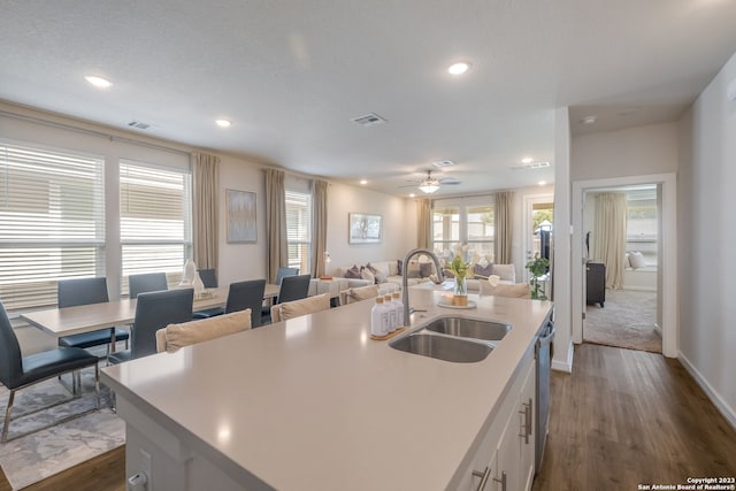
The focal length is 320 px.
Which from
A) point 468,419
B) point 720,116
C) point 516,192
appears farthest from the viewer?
point 516,192

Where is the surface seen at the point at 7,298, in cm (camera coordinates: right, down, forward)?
(-360, 53, 318)

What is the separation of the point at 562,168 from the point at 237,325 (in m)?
3.36

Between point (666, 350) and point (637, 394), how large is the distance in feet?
4.78

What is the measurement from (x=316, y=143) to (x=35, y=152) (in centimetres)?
298

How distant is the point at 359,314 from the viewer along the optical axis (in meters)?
1.88

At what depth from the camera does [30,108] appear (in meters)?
3.22

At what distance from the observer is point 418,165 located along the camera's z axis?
219 inches

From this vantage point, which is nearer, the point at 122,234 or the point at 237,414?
the point at 237,414

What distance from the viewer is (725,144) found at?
250 cm

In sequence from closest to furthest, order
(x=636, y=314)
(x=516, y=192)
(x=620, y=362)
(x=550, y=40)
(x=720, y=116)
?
(x=550, y=40)
(x=720, y=116)
(x=620, y=362)
(x=636, y=314)
(x=516, y=192)

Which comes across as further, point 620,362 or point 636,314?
point 636,314

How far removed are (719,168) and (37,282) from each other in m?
6.47

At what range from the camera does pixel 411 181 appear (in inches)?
273

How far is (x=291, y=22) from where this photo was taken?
1963 millimetres

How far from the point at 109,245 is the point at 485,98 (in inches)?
177

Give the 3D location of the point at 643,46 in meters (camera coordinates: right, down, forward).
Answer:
(1.90, -1.37, 2.20)

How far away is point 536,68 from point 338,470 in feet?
9.63

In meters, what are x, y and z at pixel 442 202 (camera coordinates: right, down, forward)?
(2.07, -1.19, 8.91)

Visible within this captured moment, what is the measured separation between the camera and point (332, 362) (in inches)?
45.3

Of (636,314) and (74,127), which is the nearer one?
(74,127)

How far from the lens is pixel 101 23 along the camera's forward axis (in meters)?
1.97

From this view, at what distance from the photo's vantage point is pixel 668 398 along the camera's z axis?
2.70 meters
